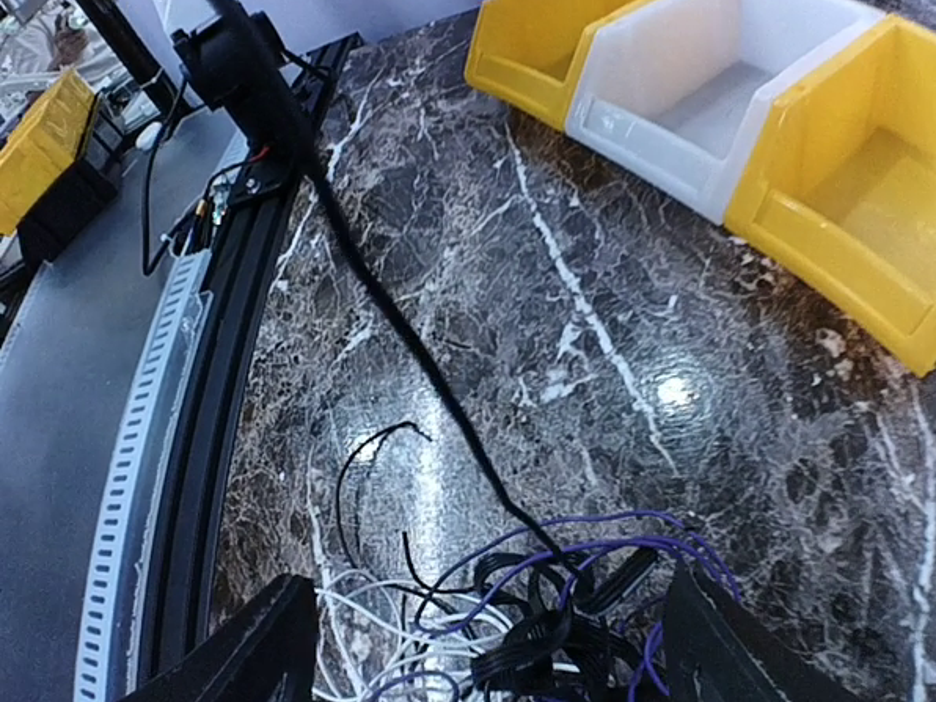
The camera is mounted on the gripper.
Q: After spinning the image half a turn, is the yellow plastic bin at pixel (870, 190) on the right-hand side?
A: no
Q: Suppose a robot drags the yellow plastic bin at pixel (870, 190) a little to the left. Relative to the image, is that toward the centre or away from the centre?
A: toward the centre
